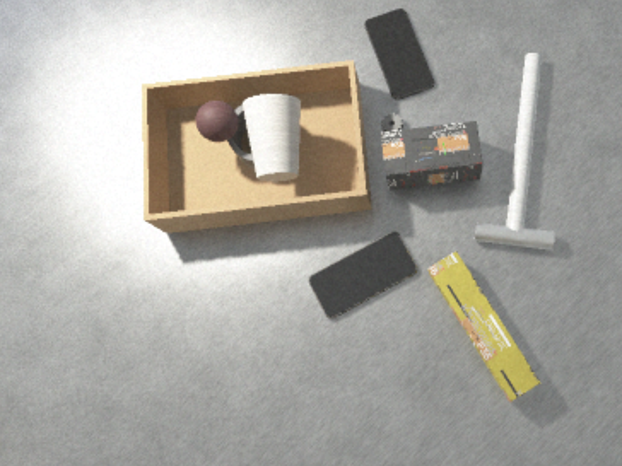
Input: Estimate how far from the lens the ball at pixel <217, 122> is.
[A] 52.0cm
[B] 96.9cm
[C] 180.3cm
Output: [B]
Input: how much deeper in the frame is the surface at <159, 52> than the cup at pixel <274, 135>
[A] 12.3cm
[B] 19.3cm
Output: [B]
Input: Now find how far the cup at pixel <274, 135> is from the phone at pixel <363, 275>.
[A] 89.7cm
[B] 22.7cm
[C] 45.1cm
[D] 11.4cm
Output: [B]
